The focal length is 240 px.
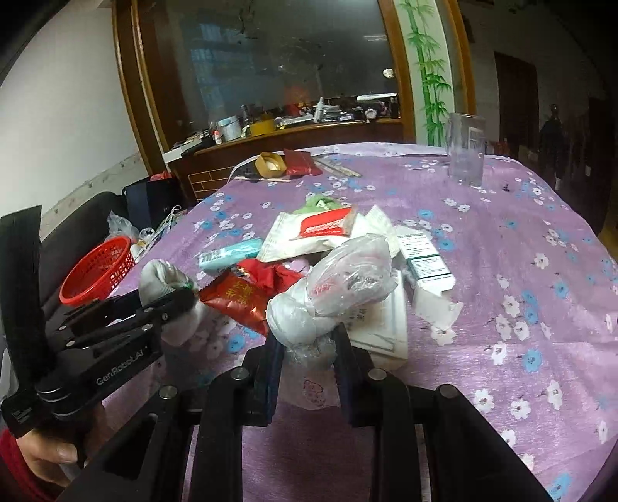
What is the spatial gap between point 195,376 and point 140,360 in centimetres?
10.2

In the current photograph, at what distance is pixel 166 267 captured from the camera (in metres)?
0.17

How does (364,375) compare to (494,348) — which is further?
(494,348)

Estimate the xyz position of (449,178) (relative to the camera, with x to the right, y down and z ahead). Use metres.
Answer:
(0.315, -0.192, 0.418)

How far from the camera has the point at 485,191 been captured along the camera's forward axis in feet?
1.17

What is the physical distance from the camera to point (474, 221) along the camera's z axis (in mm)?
286

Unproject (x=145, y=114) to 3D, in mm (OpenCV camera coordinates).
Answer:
(-1027, -983, 1029)

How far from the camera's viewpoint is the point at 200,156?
39.98 inches

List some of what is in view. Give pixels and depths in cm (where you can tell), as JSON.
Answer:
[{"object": "crumpled plastic bag", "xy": [340, 285], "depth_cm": 9.7}, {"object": "tablecloth", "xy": [502, 270], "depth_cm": 20.3}, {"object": "red wrapper", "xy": [236, 295]}]

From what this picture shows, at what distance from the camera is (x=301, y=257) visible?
211 mm

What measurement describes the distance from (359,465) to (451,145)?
549 mm

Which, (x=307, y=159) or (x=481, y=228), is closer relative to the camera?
(x=481, y=228)

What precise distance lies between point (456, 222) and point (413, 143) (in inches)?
24.46

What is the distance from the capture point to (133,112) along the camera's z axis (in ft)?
3.12

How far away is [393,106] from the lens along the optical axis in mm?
685

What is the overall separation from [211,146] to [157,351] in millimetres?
1107

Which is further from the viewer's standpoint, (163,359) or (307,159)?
(307,159)

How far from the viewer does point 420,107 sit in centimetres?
72.9
